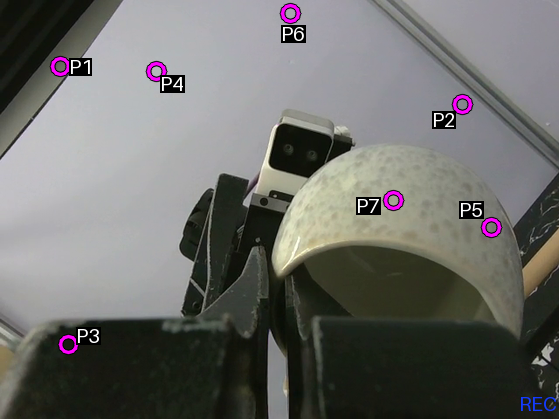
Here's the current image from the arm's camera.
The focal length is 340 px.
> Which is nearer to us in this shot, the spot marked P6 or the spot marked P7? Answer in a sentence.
Comparing how far the spot marked P6 and the spot marked P7 are from the camera, the nearer is the spot marked P7.
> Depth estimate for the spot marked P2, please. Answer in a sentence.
The z-distance from the camera to the spot marked P2 is 74cm.
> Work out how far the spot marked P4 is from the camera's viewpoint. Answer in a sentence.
Measured from the camera, the spot marked P4 is 70cm away.
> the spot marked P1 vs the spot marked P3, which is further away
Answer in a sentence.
Seen from the camera, of the spot marked P1 and the spot marked P3 the further one is the spot marked P1.
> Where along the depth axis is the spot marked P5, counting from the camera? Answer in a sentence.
The camera is separated from the spot marked P5 by 11cm.
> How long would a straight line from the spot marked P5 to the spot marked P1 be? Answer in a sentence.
A straight line from the spot marked P5 to the spot marked P1 would be 242cm long.
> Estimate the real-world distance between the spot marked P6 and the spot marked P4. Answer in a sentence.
The spot marked P6 and the spot marked P4 sit about 30cm from each other.
